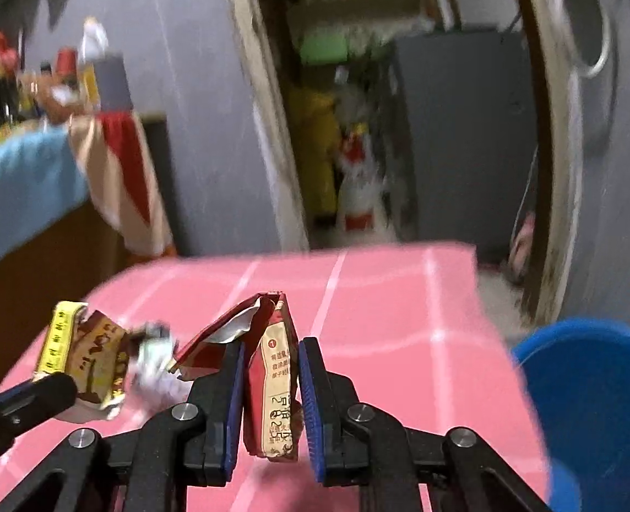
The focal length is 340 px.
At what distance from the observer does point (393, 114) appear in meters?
1.152

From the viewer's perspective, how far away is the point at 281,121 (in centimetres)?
70.6

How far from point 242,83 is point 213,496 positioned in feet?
2.309

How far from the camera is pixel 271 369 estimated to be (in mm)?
100

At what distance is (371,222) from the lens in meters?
1.673

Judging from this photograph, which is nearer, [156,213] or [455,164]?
[156,213]

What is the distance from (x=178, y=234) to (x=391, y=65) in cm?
85.0

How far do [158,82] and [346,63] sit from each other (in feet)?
3.827

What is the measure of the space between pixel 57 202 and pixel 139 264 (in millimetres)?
222

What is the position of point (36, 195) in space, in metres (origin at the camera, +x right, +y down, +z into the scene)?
(-0.357, -0.082, 0.325)

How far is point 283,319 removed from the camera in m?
0.110

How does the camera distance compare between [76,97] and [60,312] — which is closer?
[60,312]

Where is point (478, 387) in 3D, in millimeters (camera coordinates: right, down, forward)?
(110, 84, 192)

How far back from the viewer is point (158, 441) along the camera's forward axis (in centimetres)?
6.2

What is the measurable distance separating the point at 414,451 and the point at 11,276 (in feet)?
1.442

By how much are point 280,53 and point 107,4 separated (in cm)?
125.0

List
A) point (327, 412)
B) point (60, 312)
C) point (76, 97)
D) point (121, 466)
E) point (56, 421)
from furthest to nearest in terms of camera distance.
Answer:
point (76, 97) → point (56, 421) → point (60, 312) → point (327, 412) → point (121, 466)

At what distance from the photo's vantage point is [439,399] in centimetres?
19.0

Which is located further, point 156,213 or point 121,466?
point 156,213

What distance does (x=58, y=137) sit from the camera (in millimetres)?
359

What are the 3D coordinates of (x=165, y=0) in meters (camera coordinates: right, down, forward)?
(-0.308, -0.577, 0.541)

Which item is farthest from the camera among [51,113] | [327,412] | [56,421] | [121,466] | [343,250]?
[343,250]

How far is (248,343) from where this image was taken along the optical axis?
0.112 m
